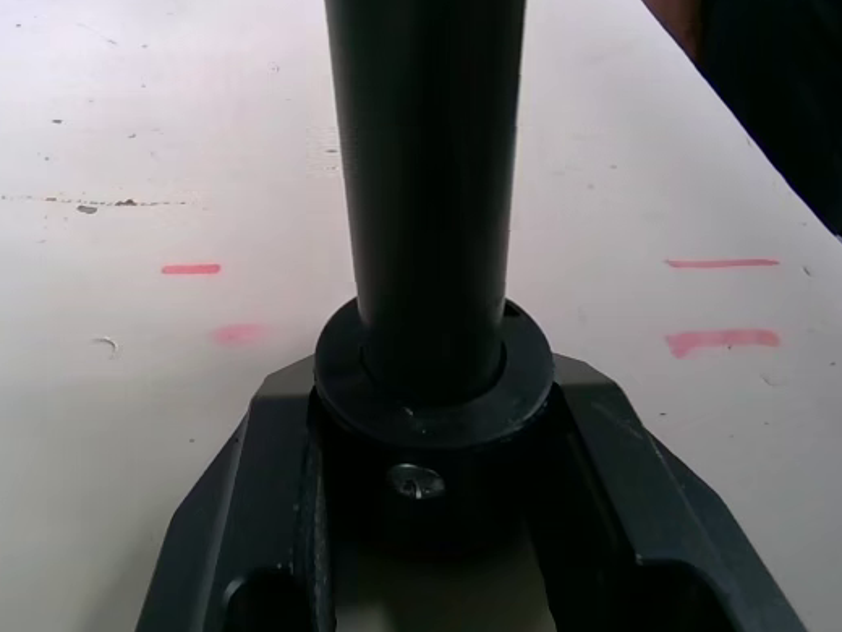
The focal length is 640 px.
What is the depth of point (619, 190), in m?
0.151
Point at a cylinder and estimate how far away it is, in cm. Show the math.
Position in the image: (431, 276)
Edge pixels: (344, 162), (512, 162)
Span in the image = 512 − 344 = 168 px
True span ≈ 1.6 cm
Depth = focal length × true span ÷ span in the image = 640 × 1.6 ÷ 168 = 6.1 cm
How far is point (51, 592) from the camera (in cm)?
8.5
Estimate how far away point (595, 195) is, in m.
0.149
